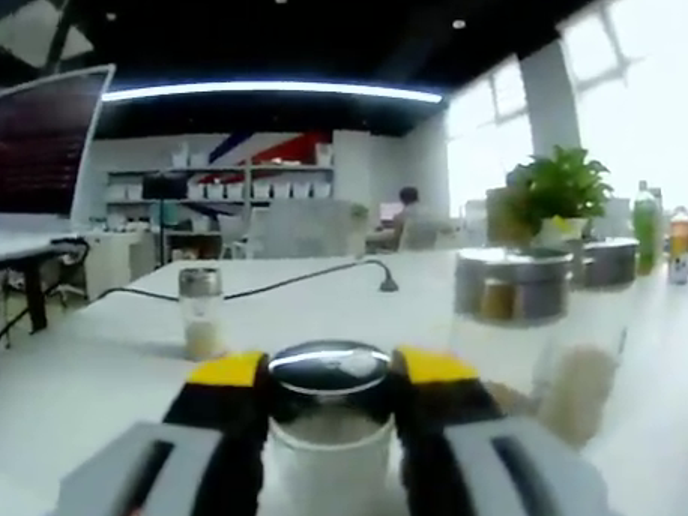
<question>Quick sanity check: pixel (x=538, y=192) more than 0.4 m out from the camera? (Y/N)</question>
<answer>Y</answer>
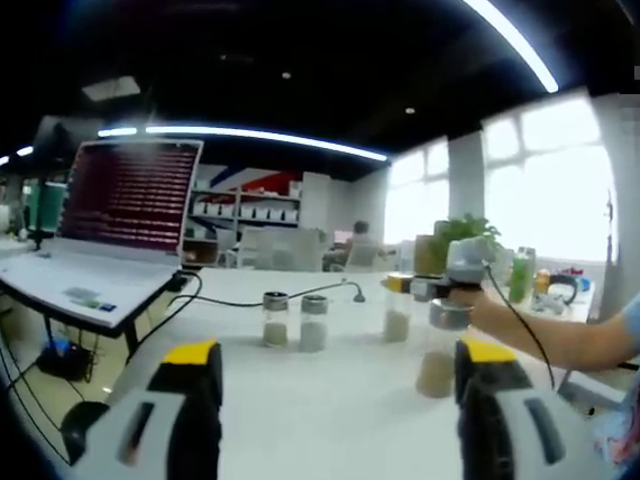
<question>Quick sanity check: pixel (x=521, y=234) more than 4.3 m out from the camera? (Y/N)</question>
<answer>N</answer>
